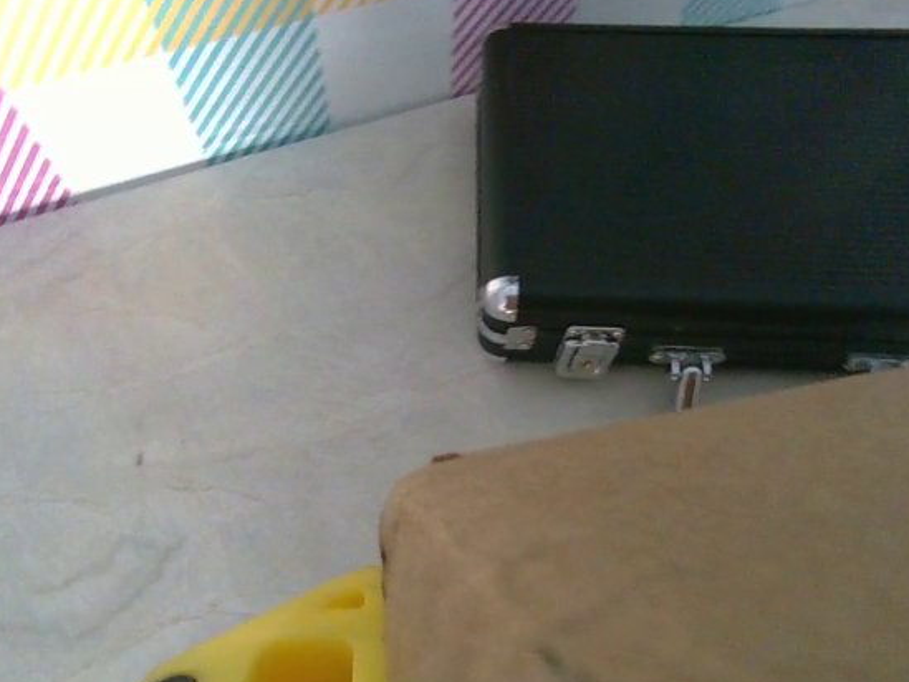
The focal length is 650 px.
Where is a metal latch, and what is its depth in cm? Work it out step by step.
Pixel: (588, 350)
Opposite edges: (559, 351), (617, 354)
Span in pixels = √((617 − 559)² + (354 − 351)²) = 58 px
Actual span ≈ 2.7 cm
Distance = focal length × actual span ÷ span in pixels = 650 × 2.7 ÷ 58 = 30.3 cm
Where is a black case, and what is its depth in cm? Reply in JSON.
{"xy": [714, 194], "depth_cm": 31.6}
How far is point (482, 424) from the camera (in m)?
0.334
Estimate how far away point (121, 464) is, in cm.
32.9
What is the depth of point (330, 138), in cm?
43.4
